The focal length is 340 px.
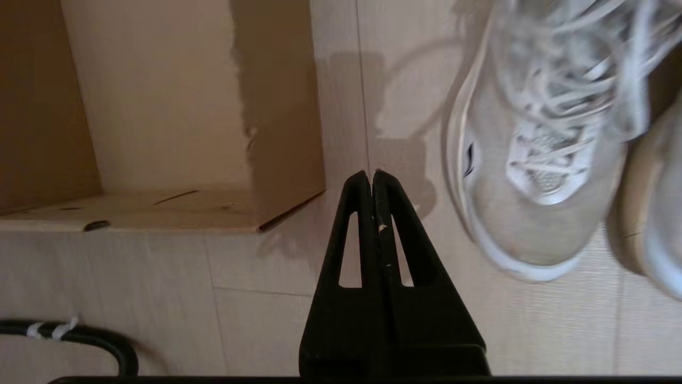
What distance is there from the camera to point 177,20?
14.16 inches

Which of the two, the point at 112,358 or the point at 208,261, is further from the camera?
the point at 112,358

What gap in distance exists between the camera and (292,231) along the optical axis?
374 millimetres

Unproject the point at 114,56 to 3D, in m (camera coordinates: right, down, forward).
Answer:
(-0.260, -0.154, 0.389)

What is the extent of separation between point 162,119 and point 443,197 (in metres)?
0.320

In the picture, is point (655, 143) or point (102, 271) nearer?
point (655, 143)

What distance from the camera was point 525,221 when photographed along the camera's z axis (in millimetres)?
250

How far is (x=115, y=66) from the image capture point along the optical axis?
0.392m

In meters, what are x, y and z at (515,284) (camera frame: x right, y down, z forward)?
(0.158, 0.085, 0.312)

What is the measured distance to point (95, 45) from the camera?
393 millimetres

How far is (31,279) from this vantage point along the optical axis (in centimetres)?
53.9

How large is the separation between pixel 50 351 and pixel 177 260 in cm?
34.7

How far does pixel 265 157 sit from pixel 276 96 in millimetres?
47

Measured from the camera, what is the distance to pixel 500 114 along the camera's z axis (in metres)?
0.235

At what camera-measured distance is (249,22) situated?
0.731 ft

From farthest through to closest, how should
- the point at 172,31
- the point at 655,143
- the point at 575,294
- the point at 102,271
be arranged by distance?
the point at 102,271, the point at 172,31, the point at 575,294, the point at 655,143

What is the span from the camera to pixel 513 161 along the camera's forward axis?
241mm

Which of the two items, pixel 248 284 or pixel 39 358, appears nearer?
pixel 248 284

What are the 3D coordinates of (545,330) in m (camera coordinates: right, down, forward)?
(0.186, 0.127, 0.311)

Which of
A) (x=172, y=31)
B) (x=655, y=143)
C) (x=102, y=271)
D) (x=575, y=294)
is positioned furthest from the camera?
(x=102, y=271)

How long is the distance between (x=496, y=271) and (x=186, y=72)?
37.4 centimetres

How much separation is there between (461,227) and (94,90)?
0.442 m

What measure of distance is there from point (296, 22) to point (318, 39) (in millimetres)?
32
